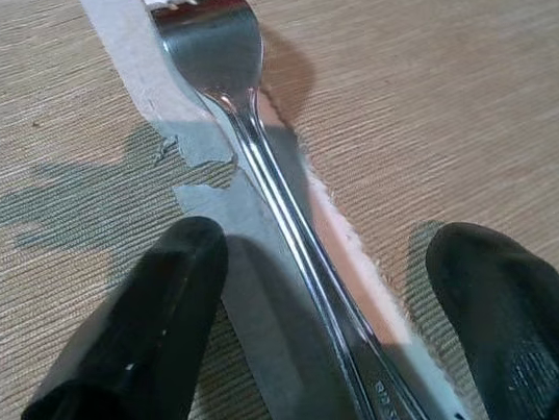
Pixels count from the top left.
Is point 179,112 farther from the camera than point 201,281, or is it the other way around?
point 179,112
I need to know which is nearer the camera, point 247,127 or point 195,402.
point 195,402
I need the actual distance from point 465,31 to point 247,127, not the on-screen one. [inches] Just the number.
3.5
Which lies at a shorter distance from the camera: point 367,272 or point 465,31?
point 367,272
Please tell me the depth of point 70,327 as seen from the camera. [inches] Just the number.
4.0
